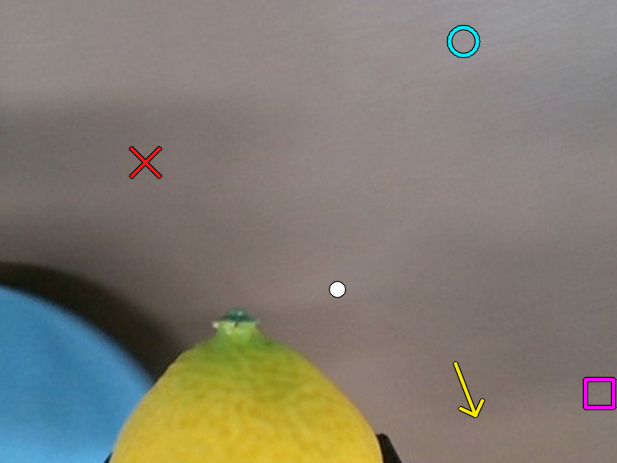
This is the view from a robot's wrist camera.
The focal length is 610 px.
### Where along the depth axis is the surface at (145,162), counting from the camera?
244 mm

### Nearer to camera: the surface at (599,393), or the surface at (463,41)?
the surface at (463,41)

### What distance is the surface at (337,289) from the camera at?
263 mm

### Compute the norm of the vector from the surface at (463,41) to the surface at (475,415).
168 mm

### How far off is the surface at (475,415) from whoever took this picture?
283 mm

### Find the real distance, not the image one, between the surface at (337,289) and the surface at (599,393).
135 mm

